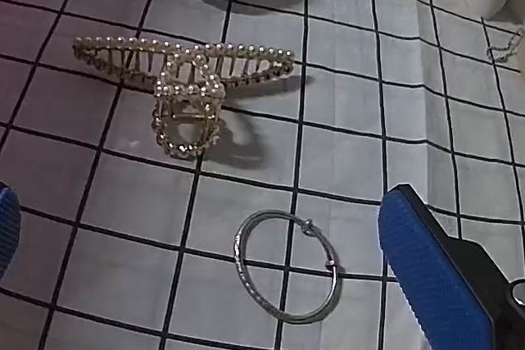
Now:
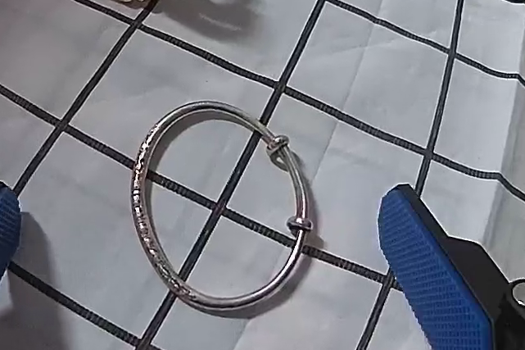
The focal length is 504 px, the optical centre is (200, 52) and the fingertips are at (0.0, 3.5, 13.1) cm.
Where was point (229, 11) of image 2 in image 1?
[249, 148]
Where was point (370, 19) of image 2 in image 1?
[331, 129]
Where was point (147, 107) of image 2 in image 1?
[226, 222]
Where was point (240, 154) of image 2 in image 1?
[287, 235]
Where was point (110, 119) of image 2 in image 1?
[208, 236]
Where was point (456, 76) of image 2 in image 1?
[389, 152]
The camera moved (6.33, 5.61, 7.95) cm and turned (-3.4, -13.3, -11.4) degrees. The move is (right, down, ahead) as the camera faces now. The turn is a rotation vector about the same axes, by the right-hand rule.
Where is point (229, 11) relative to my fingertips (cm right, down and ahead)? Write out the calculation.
Same point in image 1: (249, 148)
Lens distortion: small
With the camera's turn undone = (249, 148) rotated by (3.4, 13.3, 11.4) degrees = (352, 141)
Shift in y = 141 - 11 = 130 px
Pixels from centre = 141 - 52 = 89 px
Depth = (focal length × move down - pixels from centre × move ahead) / shift = (504 × 5.61 - 89 × 7.95) / 130 = (2827.44 - 707.55) / 130 = 2119.89 / 130 = 16.3 cm
Right of the camera = (x - centre x) × depth / focal length = (229 - 200) × 16.3 / 504 = 0.9 cm
Down from the camera = (y - centre y) × depth / focal length = (11 - 52) × 16.3 / 504 = -1.3 cm
From the fingertips = (right, down, depth) - fingertips = (0.9, -1.3, 16.3) - (0.0, 3.5, 13.1) = (0.9, -4.8, 3.2) cm
Between the fingers? no
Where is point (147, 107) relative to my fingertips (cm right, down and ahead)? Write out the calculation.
Same point in image 1: (226, 222)
Lens distortion: small
With the camera's turn undone = (226, 222) rotated by (3.4, 13.3, 11.4) degrees = (312, 208)
Shift in x = 312 - 147 = 165 px
Pixels from centre = 312 - 200 = 112 px
Depth = (focal length × move right - pixels from centre × move ahead) / shift = (504 × 6.33 - 112 × 7.95) / 165 = (3190.32 - 890.4) / 165 = 2299.92 / 165 = 13.9 cm
Right of the camera = (x - centre x) × depth / focal length = (147 - 200) × 13.9 / 504 = -1.5 cm
Down from the camera = (y - centre y) × depth / focal length = (107 - 52) × 13.9 / 504 = 1.5 cm
From the fingertips = (right, down, depth) - fingertips = (-1.5, 1.5, 13.9) - (0.0, 3.5, 13.1) = (-1.5, -2.0, 0.8) cm
Between the fingers? maybe
